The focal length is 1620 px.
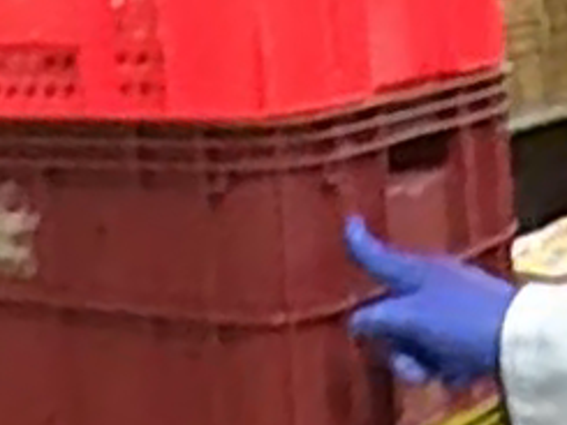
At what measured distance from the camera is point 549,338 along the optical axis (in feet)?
2.90

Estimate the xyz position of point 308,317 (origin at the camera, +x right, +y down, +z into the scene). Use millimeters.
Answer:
(15, 65, 1006)

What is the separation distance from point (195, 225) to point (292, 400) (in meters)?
0.12

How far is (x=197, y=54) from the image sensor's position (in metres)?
1.00

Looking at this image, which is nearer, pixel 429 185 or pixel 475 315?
pixel 475 315

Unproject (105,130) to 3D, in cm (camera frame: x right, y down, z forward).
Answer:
(-11.5, -5.3, 103.9)

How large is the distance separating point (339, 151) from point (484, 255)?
9.87 inches

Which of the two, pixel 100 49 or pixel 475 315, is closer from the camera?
pixel 475 315

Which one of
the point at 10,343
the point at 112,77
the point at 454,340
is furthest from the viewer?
the point at 10,343

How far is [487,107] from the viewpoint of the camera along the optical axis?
1.20m

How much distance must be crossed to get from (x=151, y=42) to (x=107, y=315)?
0.18m

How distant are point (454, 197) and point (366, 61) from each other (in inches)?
6.79

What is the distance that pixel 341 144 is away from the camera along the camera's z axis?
102.3cm

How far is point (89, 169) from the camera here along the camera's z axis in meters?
1.06

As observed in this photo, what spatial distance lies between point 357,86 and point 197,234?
140mm

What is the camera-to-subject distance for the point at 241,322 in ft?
3.32

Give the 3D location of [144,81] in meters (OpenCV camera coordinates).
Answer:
(-0.088, -0.083, 1.017)

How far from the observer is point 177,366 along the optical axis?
3.421ft

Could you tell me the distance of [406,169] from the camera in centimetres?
112.3

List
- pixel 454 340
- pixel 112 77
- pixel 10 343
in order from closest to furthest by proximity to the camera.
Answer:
pixel 454 340
pixel 112 77
pixel 10 343

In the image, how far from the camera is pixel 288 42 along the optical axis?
993 millimetres

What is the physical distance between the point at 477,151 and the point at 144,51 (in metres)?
0.30
